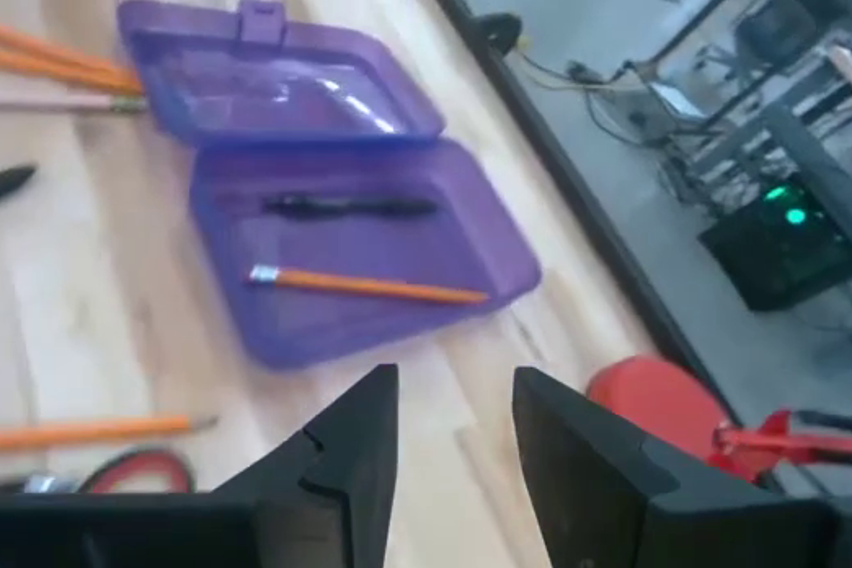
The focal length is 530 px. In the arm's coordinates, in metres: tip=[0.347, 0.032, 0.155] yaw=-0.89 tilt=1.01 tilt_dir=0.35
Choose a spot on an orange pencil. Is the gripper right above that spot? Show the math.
Orange pencil: at (266, 275)
Going straight down, the gripper lands at: (249, 521)
Offset right in the image ≈ -0.013 m (as if seen from straight overhead; perspective puts the point's pixel right of the landing spot)
Offset up in the image ≈ 0.132 m
Image right, in the arm's axes = (cos(yaw), sin(yaw)) = (cos(-0.89), sin(-0.89)) = (0.629, -0.777)
Image up, in the arm's axes = (-sin(yaw), cos(yaw)) = (0.777, 0.629)
Move = offset right * image right + offset up * image up = -0.013 * (0.629, -0.777) + 0.132 * (0.777, 0.629) = (0.094, 0.093) m
New position = tip + move = (0.347, 0.032) + (0.094, 0.093) = (0.441, 0.125) m
Length of the move = sqrt(0.094^2 + 0.093^2) = 0.132 m
Lined up (within 0.02 m)? 0.132 >= 0.02, so no
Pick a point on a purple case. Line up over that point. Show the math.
Purple case: at (299, 110)
Going straight down, the gripper lands at: (249, 521)
Offset right in the image ≈ -0.010 m (as if seen from straight overhead; perspective puts the point's pixel right of the landing spot)
Offset up in the image ≈ 0.288 m
Image right, in the arm's axes = (cos(yaw), sin(yaw)) = (cos(-0.89), sin(-0.89)) = (0.629, -0.777)
Image up, in the arm's axes = (-sin(yaw), cos(yaw)) = (0.777, 0.629)
Move = offset right * image right + offset up * image up = -0.010 * (0.629, -0.777) + 0.288 * (0.777, 0.629) = (0.217, 0.189) m
New position = tip + move = (0.347, 0.032) + (0.217, 0.189) = (0.564, 0.221) m
Length of the move = sqrt(0.217^2 + 0.189^2) = 0.288 m
Lined up to begin with (within 0.02 m)? 0.288 >= 0.02, so no
